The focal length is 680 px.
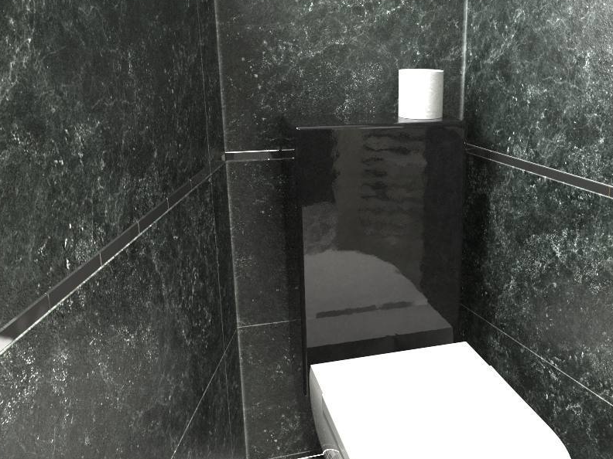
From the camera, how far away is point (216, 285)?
1.91 metres

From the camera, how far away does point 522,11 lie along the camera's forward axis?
177 centimetres

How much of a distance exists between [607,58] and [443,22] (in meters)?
0.64

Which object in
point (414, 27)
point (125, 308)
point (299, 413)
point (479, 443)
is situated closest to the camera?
point (125, 308)

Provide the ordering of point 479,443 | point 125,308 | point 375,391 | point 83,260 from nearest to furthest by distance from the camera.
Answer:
1. point 83,260
2. point 125,308
3. point 479,443
4. point 375,391

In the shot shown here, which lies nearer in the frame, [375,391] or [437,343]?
[375,391]

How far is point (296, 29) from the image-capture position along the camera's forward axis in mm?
1945

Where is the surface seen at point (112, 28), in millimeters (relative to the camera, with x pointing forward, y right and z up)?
(1223, -323, 341)

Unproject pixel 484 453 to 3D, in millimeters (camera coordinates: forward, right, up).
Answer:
(1441, 388, -496)

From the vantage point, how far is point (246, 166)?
2030 millimetres

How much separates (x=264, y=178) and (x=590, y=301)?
1.00 meters

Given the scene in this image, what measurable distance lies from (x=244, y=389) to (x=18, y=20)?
1525 mm

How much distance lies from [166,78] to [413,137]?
0.68 metres

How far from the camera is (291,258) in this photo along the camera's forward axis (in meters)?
2.02

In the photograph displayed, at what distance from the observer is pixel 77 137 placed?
1.09 m

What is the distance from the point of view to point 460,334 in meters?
2.29

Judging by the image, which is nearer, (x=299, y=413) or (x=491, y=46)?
(x=491, y=46)

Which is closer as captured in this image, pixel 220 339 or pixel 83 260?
pixel 83 260

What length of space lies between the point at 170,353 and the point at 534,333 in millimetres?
1014

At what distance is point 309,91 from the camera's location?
2001mm

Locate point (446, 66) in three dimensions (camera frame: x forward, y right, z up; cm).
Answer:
(206, 43, 51)

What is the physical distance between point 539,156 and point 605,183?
26cm

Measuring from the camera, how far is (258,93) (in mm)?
1976
